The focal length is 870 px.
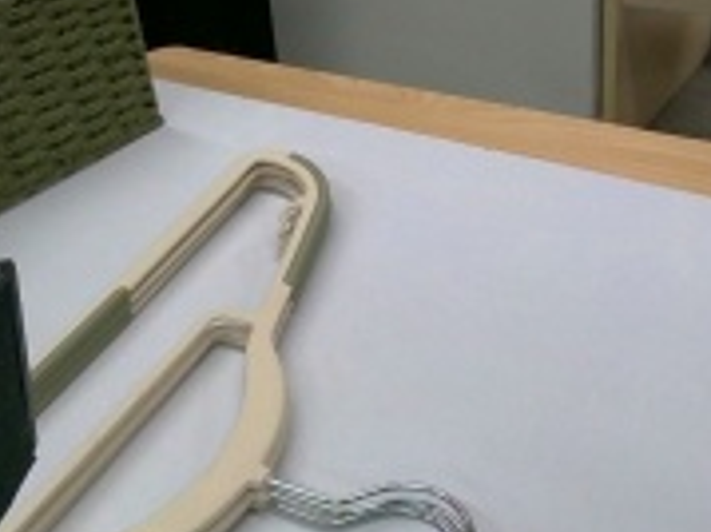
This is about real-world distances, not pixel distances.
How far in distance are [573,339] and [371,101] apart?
31.6 centimetres

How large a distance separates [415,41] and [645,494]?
155.5 cm

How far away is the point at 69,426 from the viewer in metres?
0.36

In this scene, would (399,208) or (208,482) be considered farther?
(399,208)

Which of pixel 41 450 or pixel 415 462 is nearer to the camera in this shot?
pixel 415 462

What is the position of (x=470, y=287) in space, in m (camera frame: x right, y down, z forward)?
(0.053, 0.010, 0.401)

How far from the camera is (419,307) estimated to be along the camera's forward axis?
15.45 inches

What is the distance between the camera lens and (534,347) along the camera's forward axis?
0.36 metres

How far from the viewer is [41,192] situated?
530 millimetres

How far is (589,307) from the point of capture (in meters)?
0.38

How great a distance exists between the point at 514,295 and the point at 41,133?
1.003ft

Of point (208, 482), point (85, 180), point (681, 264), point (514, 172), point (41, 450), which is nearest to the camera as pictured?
point (208, 482)

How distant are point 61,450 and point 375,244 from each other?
179 millimetres

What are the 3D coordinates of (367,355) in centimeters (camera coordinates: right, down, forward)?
(0.5, 3.8, 37.1)

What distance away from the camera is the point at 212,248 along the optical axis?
17.98 inches

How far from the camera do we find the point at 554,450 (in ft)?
1.03

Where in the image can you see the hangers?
(188, 418)

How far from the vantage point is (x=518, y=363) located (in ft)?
1.17
